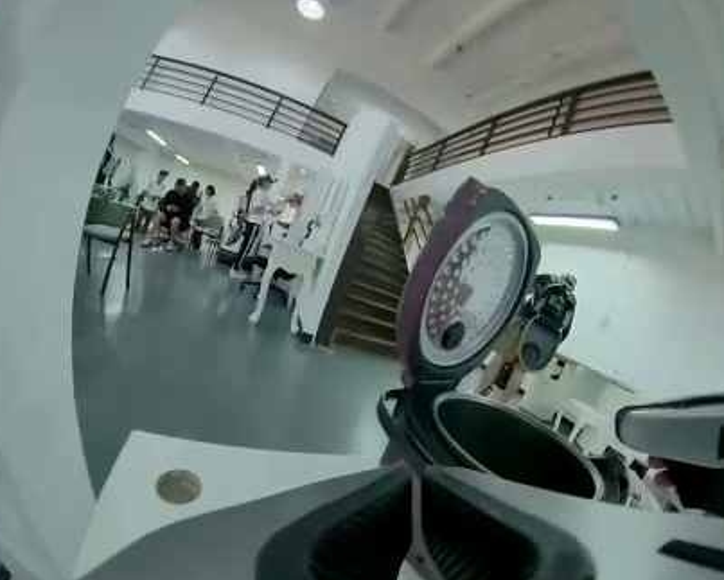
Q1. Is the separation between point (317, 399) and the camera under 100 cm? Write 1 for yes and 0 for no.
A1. 0

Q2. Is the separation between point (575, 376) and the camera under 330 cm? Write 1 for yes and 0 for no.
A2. 1

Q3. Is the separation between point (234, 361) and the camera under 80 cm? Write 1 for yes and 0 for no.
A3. 0

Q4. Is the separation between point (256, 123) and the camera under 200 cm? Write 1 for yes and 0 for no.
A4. 0

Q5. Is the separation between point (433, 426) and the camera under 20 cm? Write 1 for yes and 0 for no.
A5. 0

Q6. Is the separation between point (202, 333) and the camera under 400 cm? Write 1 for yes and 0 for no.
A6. 1

